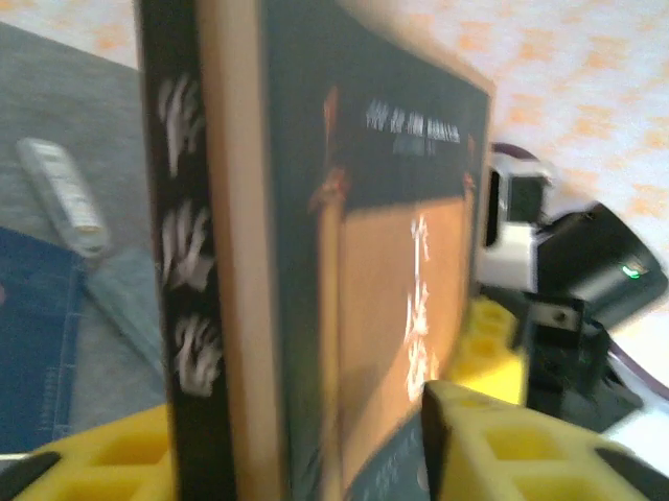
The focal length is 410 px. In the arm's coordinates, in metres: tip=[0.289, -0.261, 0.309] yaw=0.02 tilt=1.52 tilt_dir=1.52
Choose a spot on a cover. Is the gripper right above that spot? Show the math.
Cover: pixel (397, 261)
Where the gripper would land: (334, 403)
Gap right in the image ≈ -0.012 m (measured parallel to the ground, though from here the point appears right of the landing spot)
Gap up in the image ≈ 0.018 m
Image right, in the arm's axes = (cos(yaw), sin(yaw)) = (cos(0.02), sin(0.02)) = (1.000, 0.020)
Image up, in the arm's axes = (-sin(yaw), cos(yaw)) = (-0.020, 1.000)
Move = gap right × image right + gap up × image up = -0.012 × (1.000, 0.020) + 0.018 × (-0.020, 1.000) = (-0.012, 0.018) m
New position = tip + move = (0.289, -0.261) + (-0.012, 0.018) = (0.277, -0.243) m
Length of the move = √((-0.012)² + 0.018²) = 0.022 m
Lined up (within 0.02 m)? 0.022 ≥ 0.02, so no
